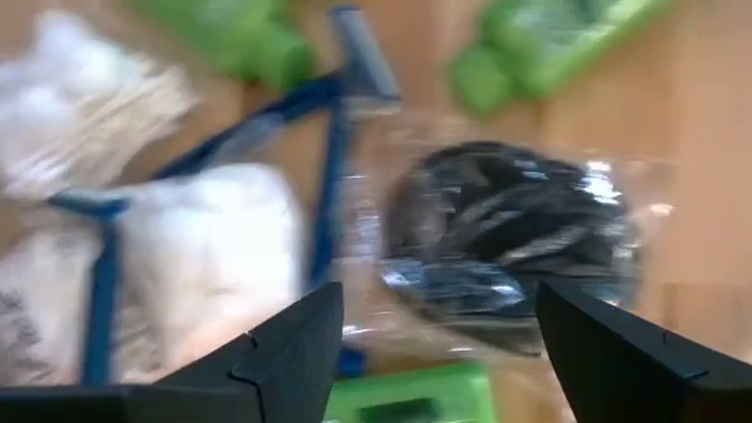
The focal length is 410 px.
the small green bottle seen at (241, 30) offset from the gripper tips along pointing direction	2.3 inches.
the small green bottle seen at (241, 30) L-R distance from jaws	Left by 2.7 inches.
